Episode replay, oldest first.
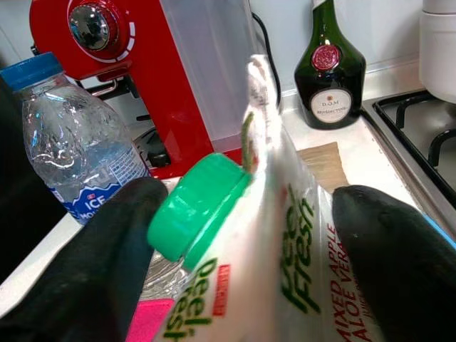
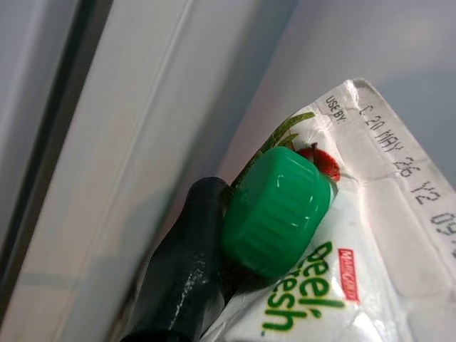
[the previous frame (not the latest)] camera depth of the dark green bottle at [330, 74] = 14.4 in.
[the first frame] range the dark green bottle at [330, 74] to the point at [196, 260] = 14.1 in.
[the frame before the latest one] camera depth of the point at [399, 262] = 2.6 in.
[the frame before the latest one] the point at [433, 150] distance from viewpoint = 11.1 in.
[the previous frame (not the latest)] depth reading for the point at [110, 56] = 11.6 in.
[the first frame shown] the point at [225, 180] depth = 2.8 in.
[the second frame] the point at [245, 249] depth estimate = 2.4 in.
